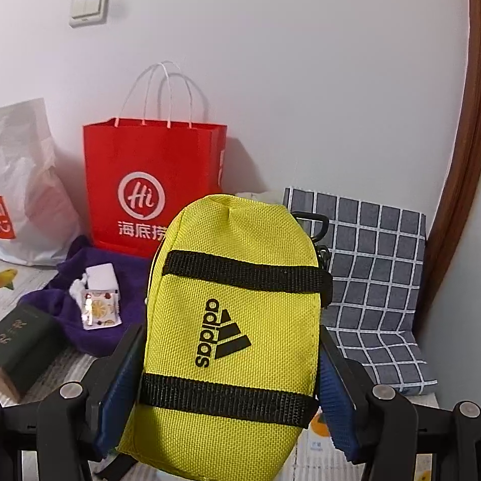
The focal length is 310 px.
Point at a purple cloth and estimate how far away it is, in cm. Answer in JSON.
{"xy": [54, 299], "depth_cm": 44.8}
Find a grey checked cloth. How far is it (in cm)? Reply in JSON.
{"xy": [374, 242], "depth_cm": 46.6}
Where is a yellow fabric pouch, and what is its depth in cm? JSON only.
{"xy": [225, 400], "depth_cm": 8.7}
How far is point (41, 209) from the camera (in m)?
0.486
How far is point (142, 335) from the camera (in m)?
0.098
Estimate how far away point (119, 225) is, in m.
0.543
